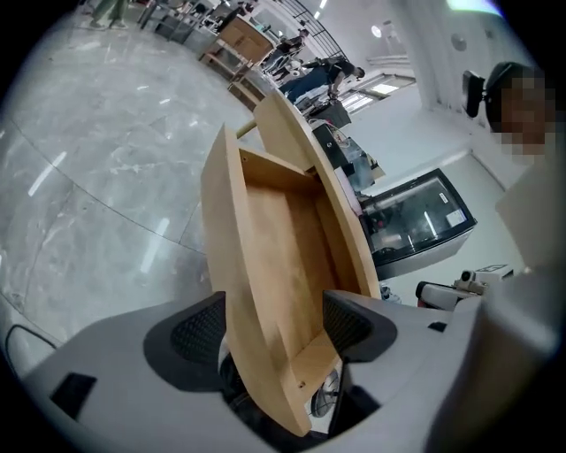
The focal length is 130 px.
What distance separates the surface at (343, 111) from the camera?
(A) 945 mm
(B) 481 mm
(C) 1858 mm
(C) 1858 mm
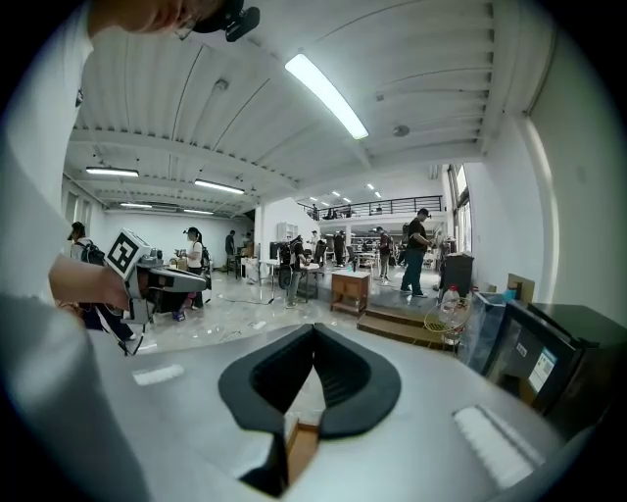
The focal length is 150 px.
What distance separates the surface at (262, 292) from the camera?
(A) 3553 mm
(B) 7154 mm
(A) 3553 mm
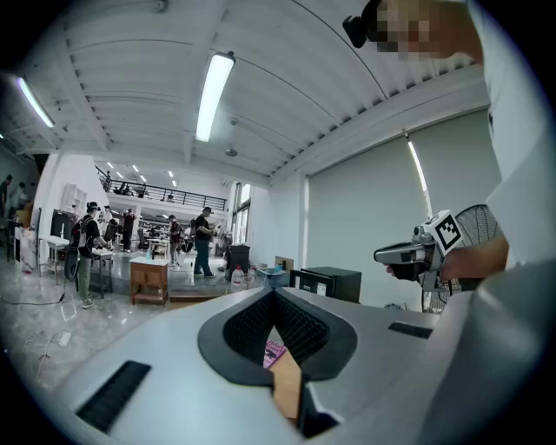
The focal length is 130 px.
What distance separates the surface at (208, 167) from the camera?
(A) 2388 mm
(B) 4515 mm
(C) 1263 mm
(A) 2388 mm
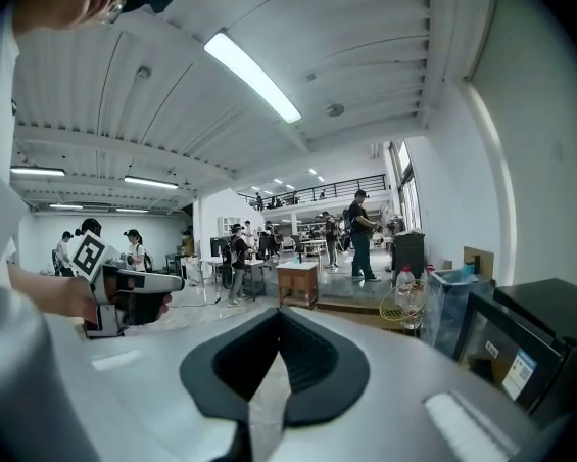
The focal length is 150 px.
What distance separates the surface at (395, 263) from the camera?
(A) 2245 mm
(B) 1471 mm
(A) 2245 mm
